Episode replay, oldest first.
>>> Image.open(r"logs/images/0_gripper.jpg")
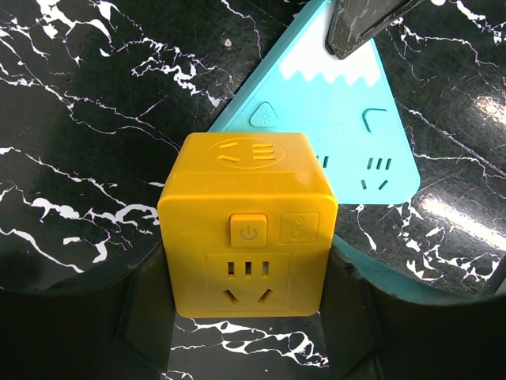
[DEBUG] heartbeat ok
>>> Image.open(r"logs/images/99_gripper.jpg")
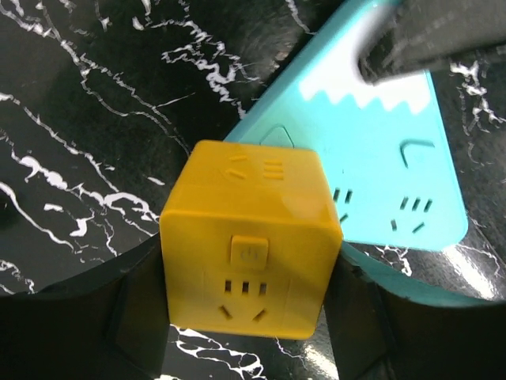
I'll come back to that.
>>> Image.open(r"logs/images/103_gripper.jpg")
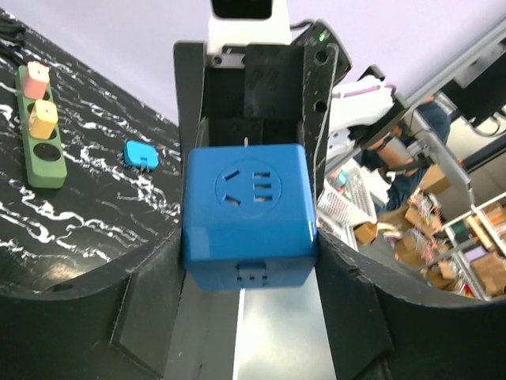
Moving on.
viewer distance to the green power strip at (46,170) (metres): 0.460
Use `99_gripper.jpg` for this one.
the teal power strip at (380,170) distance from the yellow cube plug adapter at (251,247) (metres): 0.085
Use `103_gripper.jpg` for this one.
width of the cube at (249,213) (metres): 0.058
